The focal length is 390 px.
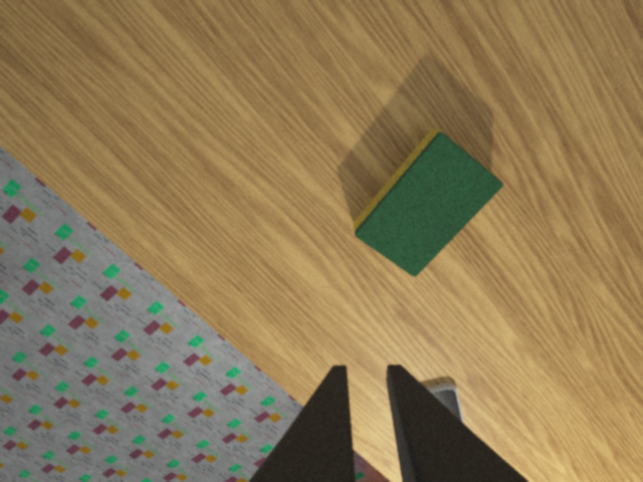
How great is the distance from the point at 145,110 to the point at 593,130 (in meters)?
0.361

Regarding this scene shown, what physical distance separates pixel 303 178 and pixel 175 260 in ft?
0.482

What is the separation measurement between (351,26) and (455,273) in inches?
9.11

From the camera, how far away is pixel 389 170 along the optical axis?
0.334 meters

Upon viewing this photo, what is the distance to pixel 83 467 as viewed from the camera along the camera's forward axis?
5.973 ft

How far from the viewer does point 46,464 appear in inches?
71.52

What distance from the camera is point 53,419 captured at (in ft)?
5.568

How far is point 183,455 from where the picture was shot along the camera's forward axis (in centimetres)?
177.5

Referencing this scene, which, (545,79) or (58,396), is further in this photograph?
(58,396)

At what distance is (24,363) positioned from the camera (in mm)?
1572

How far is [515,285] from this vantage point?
14.85 inches

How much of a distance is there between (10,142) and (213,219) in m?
0.176

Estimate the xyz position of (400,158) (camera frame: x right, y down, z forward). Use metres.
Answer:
(0.066, -0.069, 0.330)

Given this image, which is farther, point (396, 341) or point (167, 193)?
point (396, 341)

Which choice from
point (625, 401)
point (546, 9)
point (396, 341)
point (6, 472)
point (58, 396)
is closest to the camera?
point (546, 9)

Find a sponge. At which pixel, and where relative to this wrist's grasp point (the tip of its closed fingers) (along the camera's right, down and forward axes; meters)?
(426, 203), offset (0.072, -0.068, 0.204)

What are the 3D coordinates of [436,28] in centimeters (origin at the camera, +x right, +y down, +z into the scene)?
(8.5, -15.6, 29.0)

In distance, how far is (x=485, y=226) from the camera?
1.158 ft
